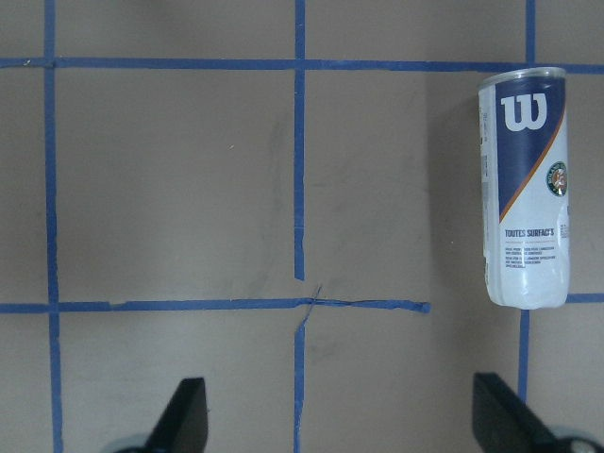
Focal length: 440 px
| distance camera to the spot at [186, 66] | 42.9 cm |
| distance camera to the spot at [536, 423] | 11.3 cm |
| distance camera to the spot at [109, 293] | 43.1 cm |
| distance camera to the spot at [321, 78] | 43.7 cm |
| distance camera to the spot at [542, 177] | 37.9 cm |
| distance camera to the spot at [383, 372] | 44.8 cm |
